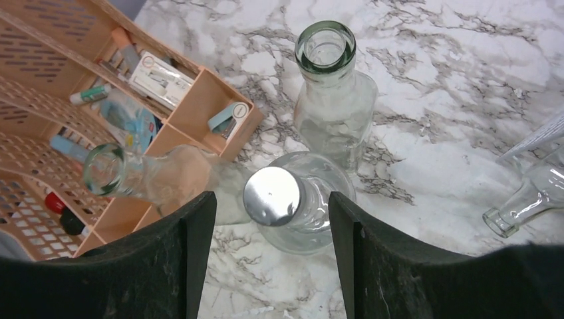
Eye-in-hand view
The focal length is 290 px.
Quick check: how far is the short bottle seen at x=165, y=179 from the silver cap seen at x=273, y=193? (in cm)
As the crow flies, the short bottle seen at x=165, y=179 to the silver cap seen at x=273, y=193 is 7.7 centimeters.
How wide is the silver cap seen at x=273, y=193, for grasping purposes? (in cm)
A grasp on the silver cap seen at x=273, y=193 requires a jaw opening of about 3.1 centimeters.
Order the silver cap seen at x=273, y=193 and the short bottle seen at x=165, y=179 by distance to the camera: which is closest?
Of the silver cap seen at x=273, y=193 and the short bottle seen at x=165, y=179, the one in front from the camera's view is the silver cap.
